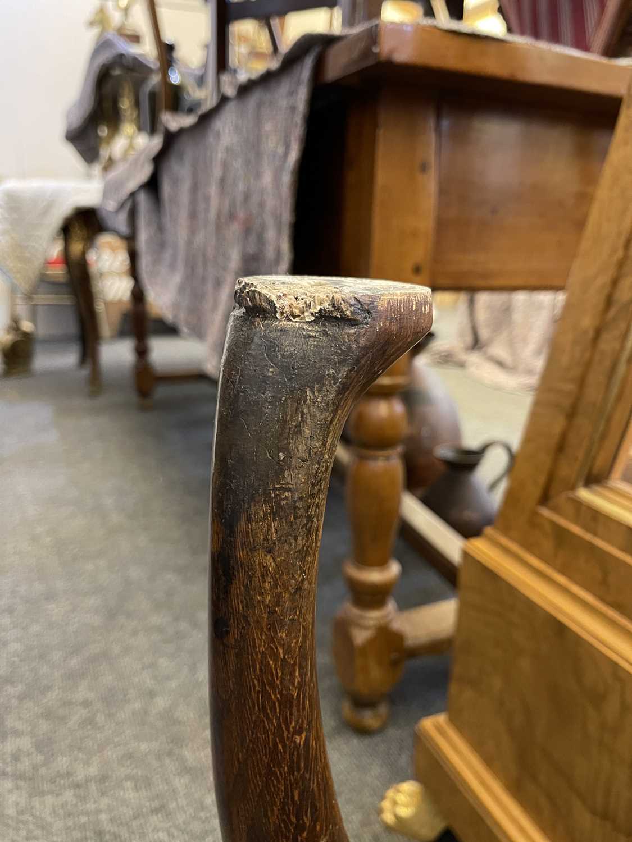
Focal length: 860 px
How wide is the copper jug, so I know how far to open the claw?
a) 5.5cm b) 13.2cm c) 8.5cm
b
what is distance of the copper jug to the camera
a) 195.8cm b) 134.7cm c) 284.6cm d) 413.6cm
b
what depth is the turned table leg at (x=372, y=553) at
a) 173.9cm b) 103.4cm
b
